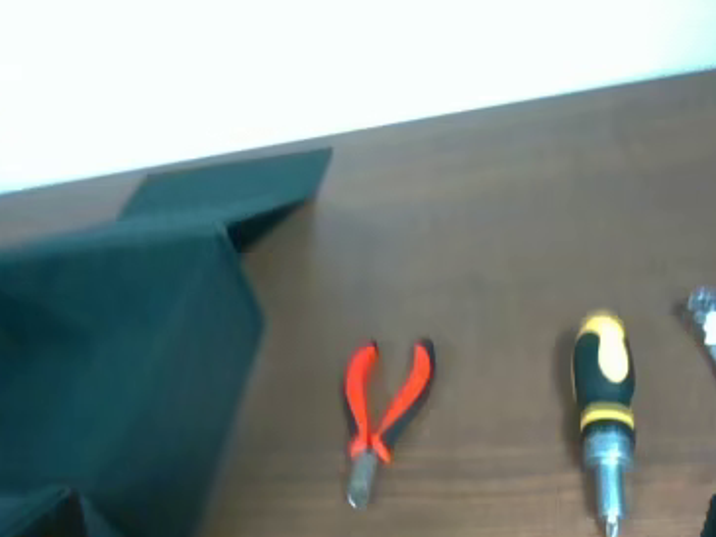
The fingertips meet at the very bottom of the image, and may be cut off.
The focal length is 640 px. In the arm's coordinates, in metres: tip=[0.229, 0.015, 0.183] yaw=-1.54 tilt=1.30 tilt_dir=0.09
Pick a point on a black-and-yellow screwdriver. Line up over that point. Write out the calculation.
Black-and-yellow screwdriver: pixel (601, 347)
Spot straight below the gripper: below the picture
Error right in the picture ≈ 0.072 m
Error up in the picture ≈ 0.179 m
Picture right, in the arm's axes = (cos(yaw), sin(yaw)) = (cos(-1.54), sin(-1.54)) = (0.031, -1.000)
Picture up, in the arm's axes = (-sin(yaw), cos(yaw)) = (1.000, 0.031)
Move = error right × picture right + error up × picture up = 0.072 × (0.031, -1.000) + 0.179 × (1.000, 0.031) = (0.181, -0.066) m
New position = tip + move = (0.229, 0.015) + (0.181, -0.066) = (0.410, -0.051) m
Distance to move = √(0.181² + (-0.066)²) = 0.193 m
Already lined up (within 0.02 m)? 0.193 ≥ 0.02, so no
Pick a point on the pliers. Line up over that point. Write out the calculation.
Pliers: pixel (369, 447)
Spot straight below the gripper: below the picture
Error right in the picture ≈ -0.052 m
Error up in the picture ≈ 0.150 m
Picture right, in the arm's axes = (cos(yaw), sin(yaw)) = (cos(-1.54), sin(-1.54)) = (0.031, -1.000)
Picture up, in the arm's axes = (-sin(yaw), cos(yaw)) = (1.000, 0.031)
Move = error right × picture right + error up × picture up = -0.052 × (0.031, -1.000) + 0.150 × (1.000, 0.031) = (0.148, 0.057) m
New position = tip + move = (0.229, 0.015) + (0.148, 0.057) = (0.377, 0.072) m
Distance to move = √(0.148² + 0.057²) = 0.159 m
Already lined up (within 0.02 m)? 0.159 ≥ 0.02, so no
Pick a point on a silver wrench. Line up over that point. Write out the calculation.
Silver wrench: pixel (705, 304)
Spot straight below the gripper: below the picture
Error right in the picture ≈ 0.141 m
Error up in the picture ≈ 0.224 m
Picture right, in the arm's axes = (cos(yaw), sin(yaw)) = (cos(-1.54), sin(-1.54)) = (0.031, -1.000)
Picture up, in the arm's axes = (-sin(yaw), cos(yaw)) = (1.000, 0.031)
Move = error right × picture right + error up × picture up = 0.141 × (0.031, -1.000) + 0.224 × (1.000, 0.031) = (0.228, -0.134) m
New position = tip + move = (0.229, 0.015) + (0.228, -0.134) = (0.457, -0.119) m
Distance to move = √(0.228² + (-0.134)²) = 0.264 m
Already lined up (within 0.02 m)? 0.264 ≥ 0.02, so no
